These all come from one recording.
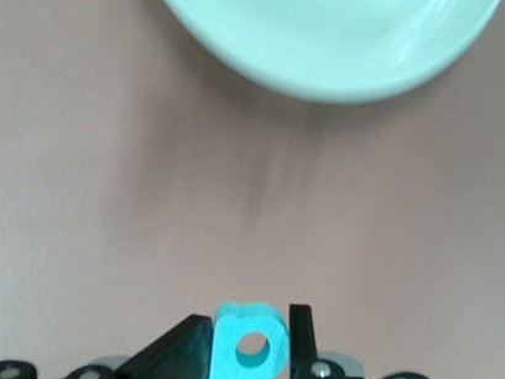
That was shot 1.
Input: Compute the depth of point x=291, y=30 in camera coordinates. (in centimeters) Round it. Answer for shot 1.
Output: Point x=291, y=30 is at a depth of 23 centimeters.
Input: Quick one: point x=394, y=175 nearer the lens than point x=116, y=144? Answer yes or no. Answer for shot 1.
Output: no
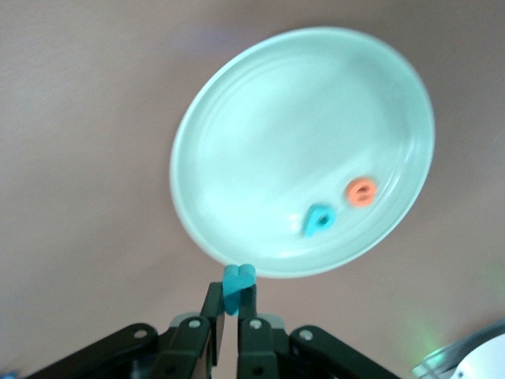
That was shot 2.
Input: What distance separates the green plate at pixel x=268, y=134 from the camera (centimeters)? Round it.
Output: The distance from the camera to the green plate at pixel x=268, y=134 is 23 centimeters.
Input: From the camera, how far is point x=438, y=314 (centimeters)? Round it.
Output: The depth of point x=438, y=314 is 39 centimeters.
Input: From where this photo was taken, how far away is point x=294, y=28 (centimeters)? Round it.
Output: The scene depth at point x=294, y=28 is 20 centimeters.
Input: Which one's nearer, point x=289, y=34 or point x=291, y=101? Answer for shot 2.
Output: When point x=289, y=34 and point x=291, y=101 are compared by distance to the camera, the closer is point x=289, y=34.
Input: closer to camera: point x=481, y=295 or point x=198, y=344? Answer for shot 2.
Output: The nearer to the camera, of point x=481, y=295 and point x=198, y=344, is point x=198, y=344.
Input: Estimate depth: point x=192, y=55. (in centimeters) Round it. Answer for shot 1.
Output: Point x=192, y=55 lies at roughly 23 centimeters from the camera.
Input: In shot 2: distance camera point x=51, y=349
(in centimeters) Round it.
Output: The scene depth at point x=51, y=349 is 32 centimeters.
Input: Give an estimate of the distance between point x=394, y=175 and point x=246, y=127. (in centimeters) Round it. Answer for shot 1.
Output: The distance from point x=394, y=175 to point x=246, y=127 is 9 centimeters.
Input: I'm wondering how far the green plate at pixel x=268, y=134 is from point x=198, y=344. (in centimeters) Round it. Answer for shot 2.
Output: From point x=198, y=344 to the green plate at pixel x=268, y=134 it is 16 centimeters.
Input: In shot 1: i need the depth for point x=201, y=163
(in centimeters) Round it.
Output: The scene depth at point x=201, y=163 is 24 centimeters.
